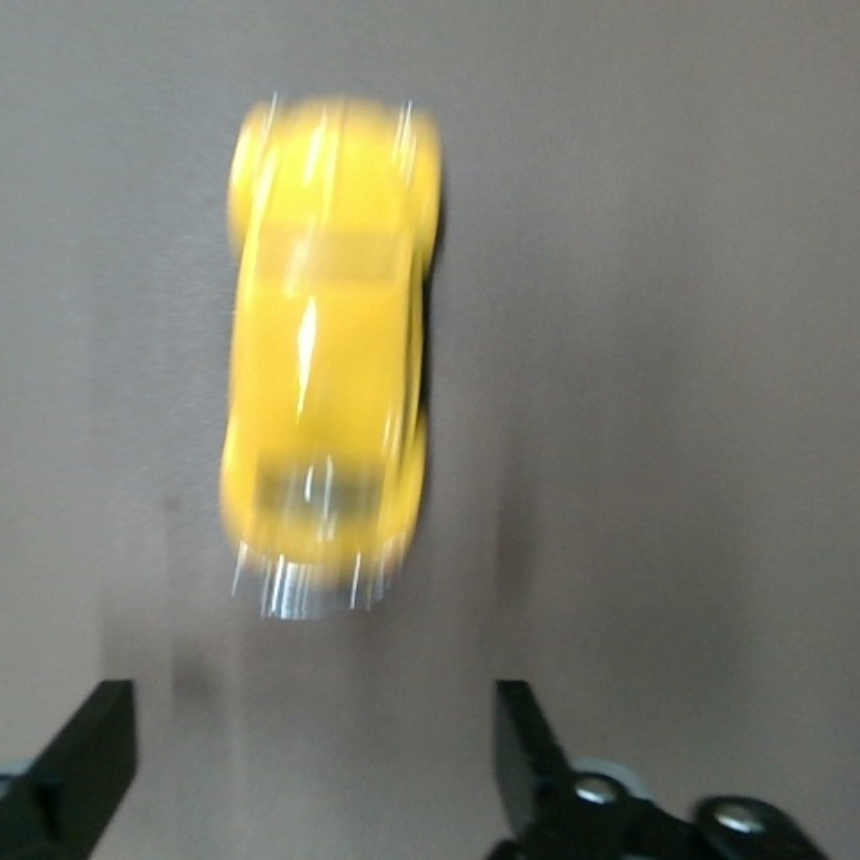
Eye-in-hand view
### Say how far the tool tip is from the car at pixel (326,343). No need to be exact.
8 centimeters

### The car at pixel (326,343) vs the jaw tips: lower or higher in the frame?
higher

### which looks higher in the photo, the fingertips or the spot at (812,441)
the spot at (812,441)

